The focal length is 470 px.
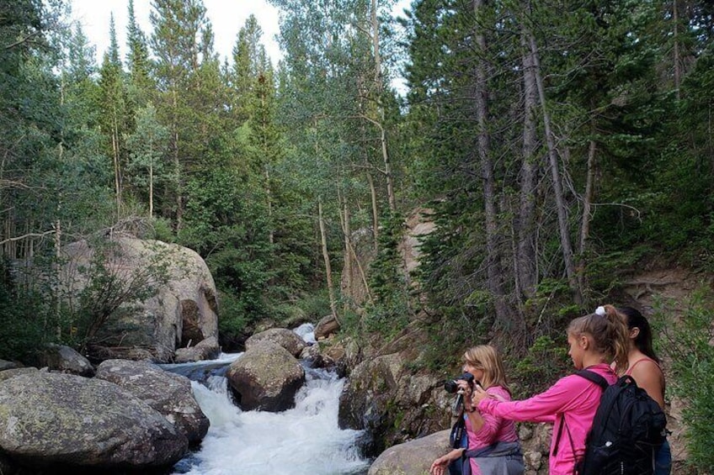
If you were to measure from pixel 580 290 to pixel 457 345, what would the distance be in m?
2.68

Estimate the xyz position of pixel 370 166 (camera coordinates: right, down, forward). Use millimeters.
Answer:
(394, -2136, 14320)

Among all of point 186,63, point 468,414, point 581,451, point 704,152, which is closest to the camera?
point 581,451

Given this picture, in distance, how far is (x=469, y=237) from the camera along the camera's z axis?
743 cm

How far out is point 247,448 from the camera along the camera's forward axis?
8484 mm

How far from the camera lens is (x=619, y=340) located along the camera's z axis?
2.36 meters

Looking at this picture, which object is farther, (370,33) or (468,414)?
(370,33)

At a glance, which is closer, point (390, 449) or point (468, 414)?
point (468, 414)

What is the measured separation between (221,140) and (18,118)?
15.0 m

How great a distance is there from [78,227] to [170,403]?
6.85 m

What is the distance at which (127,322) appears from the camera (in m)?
13.9

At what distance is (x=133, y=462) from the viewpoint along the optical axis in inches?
264

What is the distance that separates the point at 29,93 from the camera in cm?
981

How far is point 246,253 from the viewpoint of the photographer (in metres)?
23.1

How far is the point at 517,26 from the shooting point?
6613mm

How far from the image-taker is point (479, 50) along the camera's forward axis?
6.71 m

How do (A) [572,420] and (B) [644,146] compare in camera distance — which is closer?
(A) [572,420]

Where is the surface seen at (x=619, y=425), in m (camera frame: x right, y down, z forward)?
(1.13, 0.82, 2.05)

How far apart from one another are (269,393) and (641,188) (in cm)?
776

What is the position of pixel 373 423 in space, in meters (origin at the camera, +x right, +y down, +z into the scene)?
(0.29, 3.28, 8.36)

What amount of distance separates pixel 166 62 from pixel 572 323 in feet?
85.5

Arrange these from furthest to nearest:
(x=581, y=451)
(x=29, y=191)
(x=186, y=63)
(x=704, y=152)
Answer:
(x=186, y=63) > (x=29, y=191) > (x=704, y=152) > (x=581, y=451)

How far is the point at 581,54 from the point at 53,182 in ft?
34.8
